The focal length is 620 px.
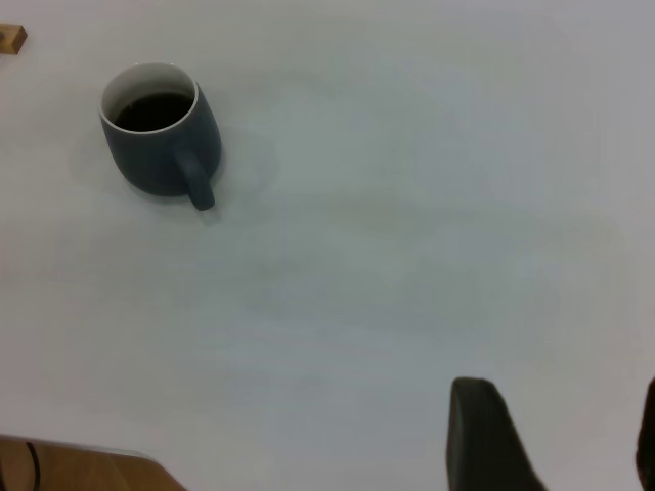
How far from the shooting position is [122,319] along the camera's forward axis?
0.510 m

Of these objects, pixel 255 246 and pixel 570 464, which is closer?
pixel 570 464

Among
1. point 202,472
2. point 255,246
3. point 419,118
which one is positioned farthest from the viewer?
point 419,118

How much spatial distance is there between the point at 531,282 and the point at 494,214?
72mm

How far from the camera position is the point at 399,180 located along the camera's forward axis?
0.579 metres

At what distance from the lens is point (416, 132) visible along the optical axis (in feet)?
1.994

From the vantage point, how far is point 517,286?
20.68 inches

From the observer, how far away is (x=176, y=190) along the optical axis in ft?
1.830

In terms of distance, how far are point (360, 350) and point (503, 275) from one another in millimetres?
140

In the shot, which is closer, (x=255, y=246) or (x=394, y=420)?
(x=394, y=420)

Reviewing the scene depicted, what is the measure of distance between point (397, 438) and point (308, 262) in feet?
0.536

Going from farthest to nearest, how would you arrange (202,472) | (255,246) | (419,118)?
(419,118) → (255,246) → (202,472)

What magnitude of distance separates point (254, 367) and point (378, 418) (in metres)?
0.104

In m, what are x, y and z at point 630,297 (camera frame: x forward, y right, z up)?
(0.520, 0.256, -0.038)

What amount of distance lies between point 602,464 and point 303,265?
0.896ft

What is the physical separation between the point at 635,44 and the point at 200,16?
0.468 metres

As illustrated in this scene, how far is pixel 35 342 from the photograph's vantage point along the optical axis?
50.0 centimetres

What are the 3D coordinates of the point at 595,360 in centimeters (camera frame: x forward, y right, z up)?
(49.3, 21.4, -8.6)

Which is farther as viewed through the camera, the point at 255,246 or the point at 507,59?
the point at 507,59

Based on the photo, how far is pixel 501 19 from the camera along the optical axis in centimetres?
68.5

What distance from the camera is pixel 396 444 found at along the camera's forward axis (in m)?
0.461

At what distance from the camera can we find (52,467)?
45.6 cm

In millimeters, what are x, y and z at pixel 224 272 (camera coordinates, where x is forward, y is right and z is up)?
(532, -83, -19)
